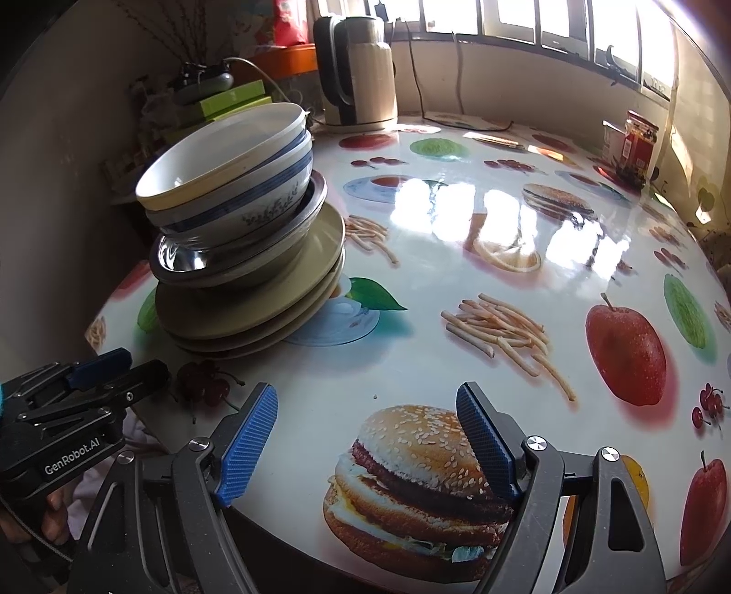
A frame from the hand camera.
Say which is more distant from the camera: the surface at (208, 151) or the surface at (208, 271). the surface at (208, 151)
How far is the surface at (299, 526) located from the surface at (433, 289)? 15.7 cm
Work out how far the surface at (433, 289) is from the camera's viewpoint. 17.8 cm
